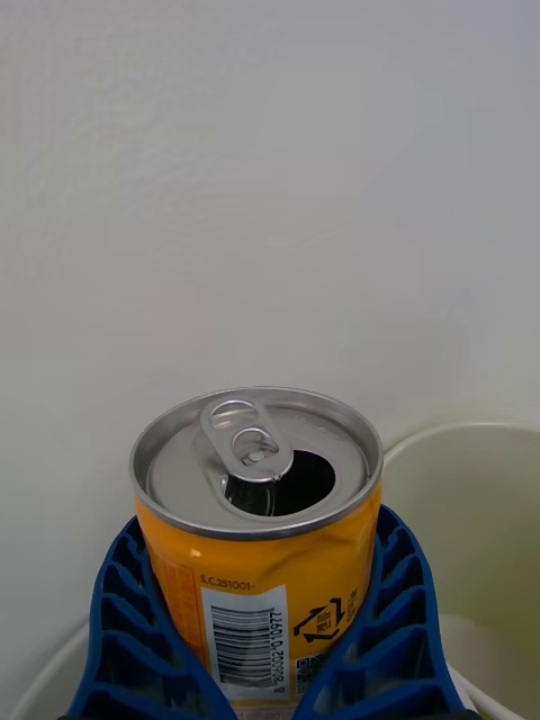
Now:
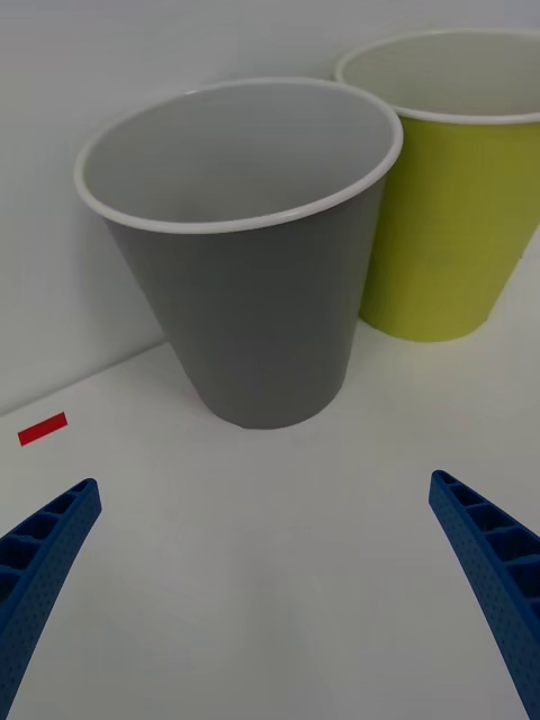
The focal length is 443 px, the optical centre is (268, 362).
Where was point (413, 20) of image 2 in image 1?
[435, 414]
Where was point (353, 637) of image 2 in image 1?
out of view
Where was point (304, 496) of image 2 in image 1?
out of view
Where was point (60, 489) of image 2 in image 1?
out of view
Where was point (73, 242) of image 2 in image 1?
out of view
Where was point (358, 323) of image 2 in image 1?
out of view
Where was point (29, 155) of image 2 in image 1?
out of view
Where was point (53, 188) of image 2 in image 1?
out of view
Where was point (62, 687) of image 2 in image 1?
out of view
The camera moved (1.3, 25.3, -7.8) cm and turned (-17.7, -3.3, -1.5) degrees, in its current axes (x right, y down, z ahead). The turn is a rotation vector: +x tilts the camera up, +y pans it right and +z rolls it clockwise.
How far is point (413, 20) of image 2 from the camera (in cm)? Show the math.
Match in image 1: (435, 414)
Lens distortion: small
Without the rotation = (435, 414) rotated by (17.7, 3.3, 1.5) degrees = (467, 280)
Shift in y = 280 - 20 = 260 px
Pixels from centre = 280 - 362 = -82 px
Depth = (focal length · move down - pixels from centre · move ahead) / shift = (443 · 25.3 - (-82) · (-7.8)) / 260 = (11207.9 - 639.6) / 260 = 10568.3 / 260 = 40.6 cm
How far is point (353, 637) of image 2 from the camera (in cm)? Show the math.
Match in image 1: out of view, so can't triangulate
Estimated depth ≈ 29.2 cm
